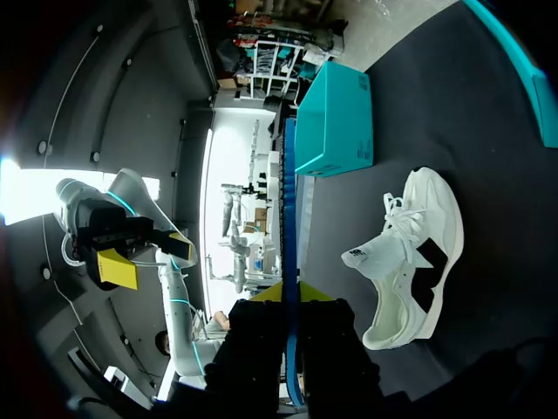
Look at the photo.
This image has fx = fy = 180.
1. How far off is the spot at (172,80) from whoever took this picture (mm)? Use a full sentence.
The estimated depth of the spot at (172,80) from the camera is 2552mm.
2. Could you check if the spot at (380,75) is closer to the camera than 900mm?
Yes
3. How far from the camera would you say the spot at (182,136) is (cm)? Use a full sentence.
The depth of the spot at (182,136) is 397.5cm.
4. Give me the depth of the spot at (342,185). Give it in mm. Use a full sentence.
Relative to the camera, the spot at (342,185) sits at a depth of 597mm.
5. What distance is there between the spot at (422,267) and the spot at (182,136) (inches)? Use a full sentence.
The spot at (422,267) and the spot at (182,136) are 212.0in apart.
